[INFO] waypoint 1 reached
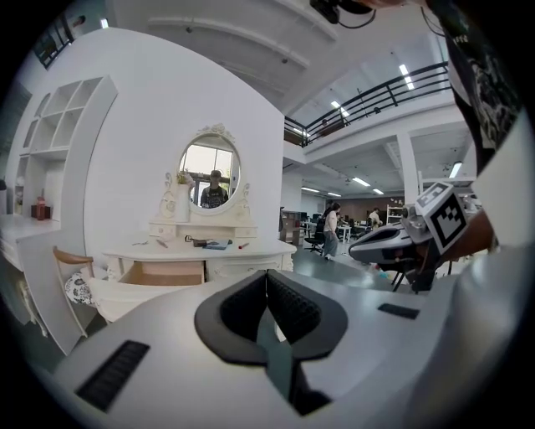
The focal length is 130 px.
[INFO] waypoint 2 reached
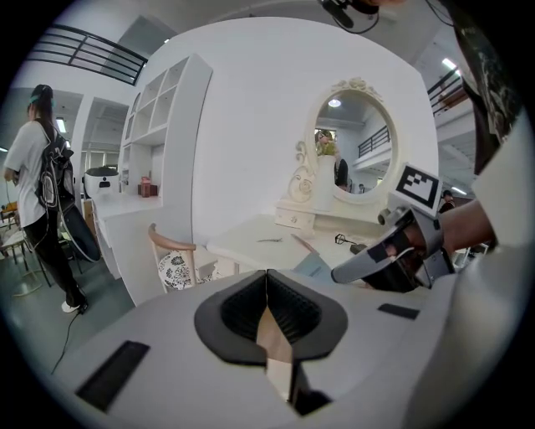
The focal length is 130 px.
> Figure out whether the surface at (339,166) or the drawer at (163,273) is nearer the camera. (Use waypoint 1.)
the drawer at (163,273)
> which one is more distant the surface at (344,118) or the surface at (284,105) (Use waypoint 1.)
the surface at (284,105)
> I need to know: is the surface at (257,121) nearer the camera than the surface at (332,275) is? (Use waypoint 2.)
no
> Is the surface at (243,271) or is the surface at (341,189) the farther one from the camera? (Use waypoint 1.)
the surface at (341,189)
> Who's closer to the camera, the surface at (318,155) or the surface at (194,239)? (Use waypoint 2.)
the surface at (318,155)
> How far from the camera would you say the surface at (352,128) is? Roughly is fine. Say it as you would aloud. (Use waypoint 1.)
two hundred seven centimetres
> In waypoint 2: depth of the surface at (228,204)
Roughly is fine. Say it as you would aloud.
eighty-one centimetres
